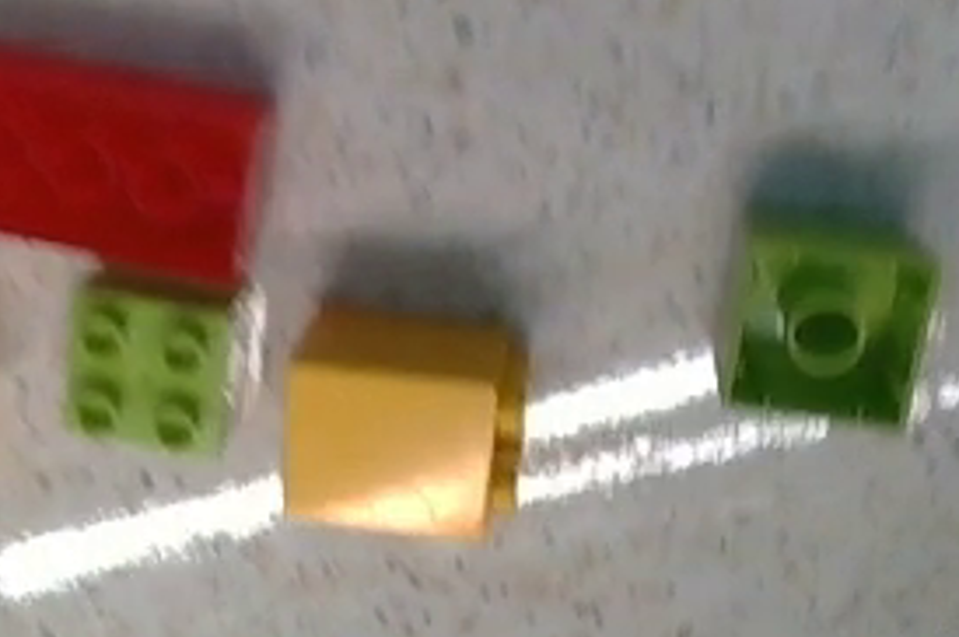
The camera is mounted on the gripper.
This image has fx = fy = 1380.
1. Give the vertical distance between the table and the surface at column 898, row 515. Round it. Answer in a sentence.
Measured up from the table, the surface at column 898, row 515 is at 0 cm.
